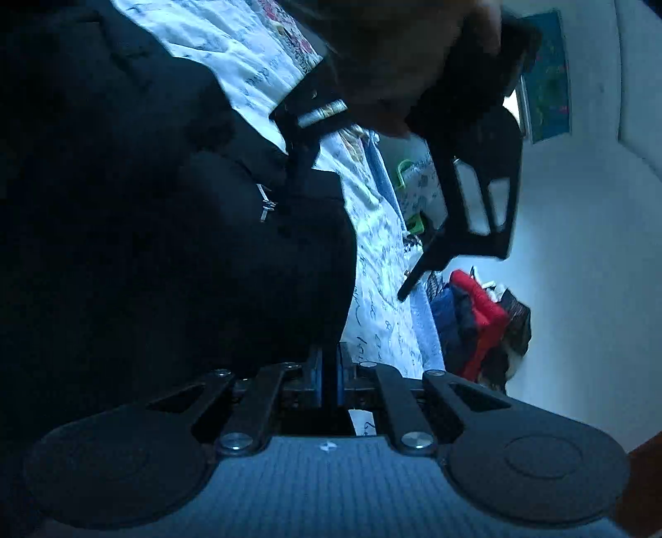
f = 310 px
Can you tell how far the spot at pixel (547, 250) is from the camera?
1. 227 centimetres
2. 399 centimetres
1

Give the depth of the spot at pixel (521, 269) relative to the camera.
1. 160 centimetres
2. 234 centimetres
2

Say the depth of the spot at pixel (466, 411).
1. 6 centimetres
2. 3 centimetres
1

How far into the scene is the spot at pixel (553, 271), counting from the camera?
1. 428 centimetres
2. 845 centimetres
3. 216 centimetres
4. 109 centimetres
3

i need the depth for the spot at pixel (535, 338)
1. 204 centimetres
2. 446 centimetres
1

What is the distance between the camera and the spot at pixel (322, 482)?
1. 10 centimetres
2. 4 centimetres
2

